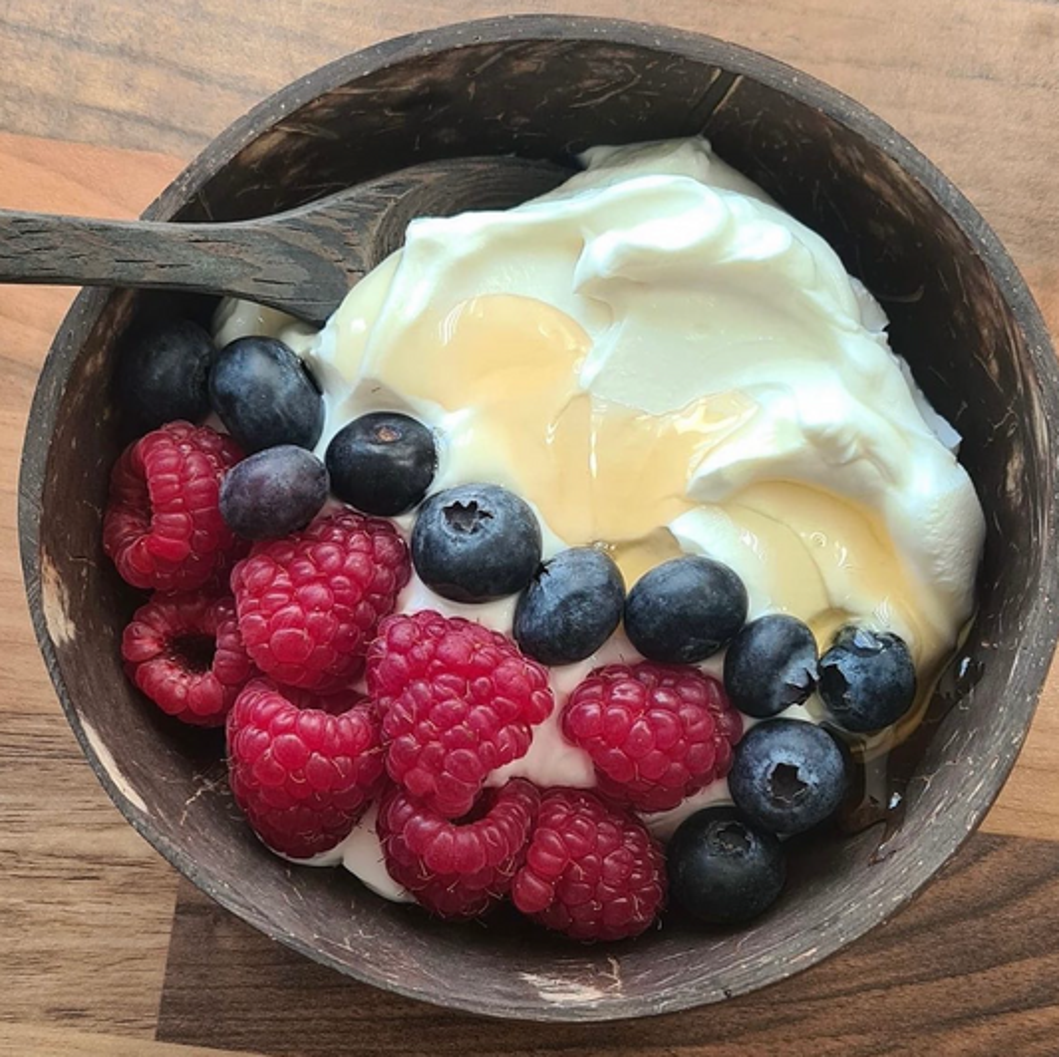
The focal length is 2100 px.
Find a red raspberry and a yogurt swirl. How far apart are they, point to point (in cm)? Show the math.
Red raspberry: at (452, 704), depth ≈ 24.5 cm
Yogurt swirl: at (666, 402), depth ≈ 26.6 cm
Gap across the image ≈ 4.5 cm
Depth gap = 26.6 − 24.5 = 2.1 cm
Straight-line distance = √(gap across the image² + depth gap²) = √(4.5² + 2.1²) = 5.0 cm
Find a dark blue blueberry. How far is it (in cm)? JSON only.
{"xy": [475, 543], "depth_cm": 25.1}
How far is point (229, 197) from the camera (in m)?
0.27
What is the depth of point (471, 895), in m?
0.26
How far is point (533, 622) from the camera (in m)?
0.25
